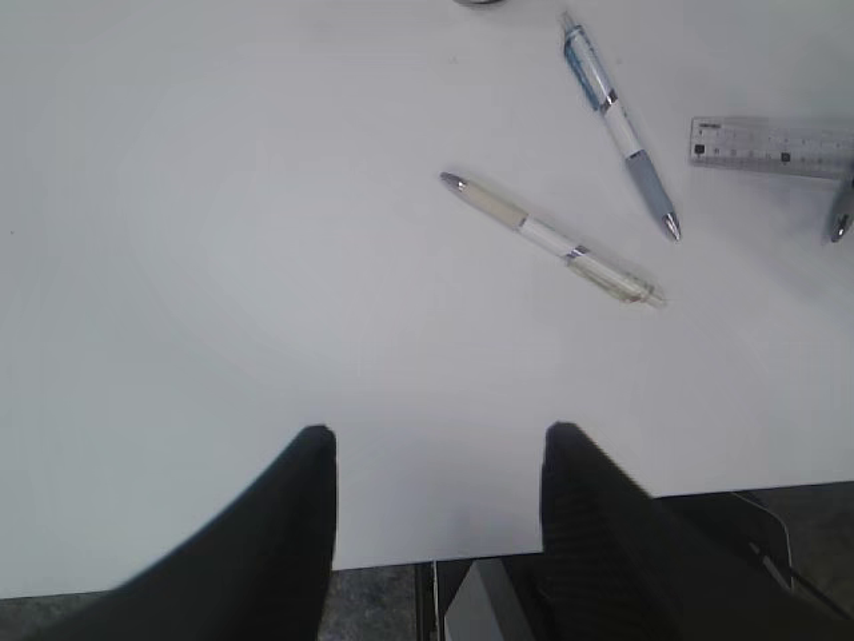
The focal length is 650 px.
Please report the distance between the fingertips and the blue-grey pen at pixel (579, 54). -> 32.5 cm, roughly.
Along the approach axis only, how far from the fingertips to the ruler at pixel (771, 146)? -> About 29.9 cm.
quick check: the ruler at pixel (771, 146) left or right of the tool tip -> right
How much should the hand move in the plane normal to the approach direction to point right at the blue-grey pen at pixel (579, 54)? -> Go 8.4 cm right and 6.8 cm up.
